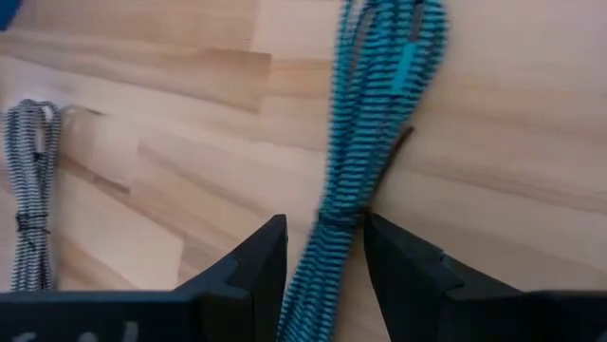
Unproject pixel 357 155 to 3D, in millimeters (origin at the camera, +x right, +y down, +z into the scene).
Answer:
(18, -6, 99)

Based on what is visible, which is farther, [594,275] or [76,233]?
[76,233]

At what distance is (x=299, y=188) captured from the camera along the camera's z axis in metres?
0.121

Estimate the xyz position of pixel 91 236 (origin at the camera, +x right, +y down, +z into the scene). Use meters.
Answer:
(-0.133, 0.040, 0.194)

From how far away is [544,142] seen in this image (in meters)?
0.084

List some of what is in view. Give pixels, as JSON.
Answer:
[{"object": "black-and-white cord", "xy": [30, 199]}]

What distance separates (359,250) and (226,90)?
9.0 cm

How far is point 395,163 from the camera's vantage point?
10.4cm

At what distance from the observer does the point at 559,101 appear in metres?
0.083

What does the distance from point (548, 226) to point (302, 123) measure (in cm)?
8.4

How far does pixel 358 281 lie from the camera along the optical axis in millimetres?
109

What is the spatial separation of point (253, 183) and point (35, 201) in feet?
0.609

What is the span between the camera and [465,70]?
93 mm

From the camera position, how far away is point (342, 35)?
0.343ft

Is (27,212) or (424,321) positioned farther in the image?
(27,212)

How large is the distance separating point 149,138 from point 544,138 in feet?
0.559

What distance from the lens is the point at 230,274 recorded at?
0.210ft

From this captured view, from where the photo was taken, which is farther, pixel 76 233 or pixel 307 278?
pixel 76 233
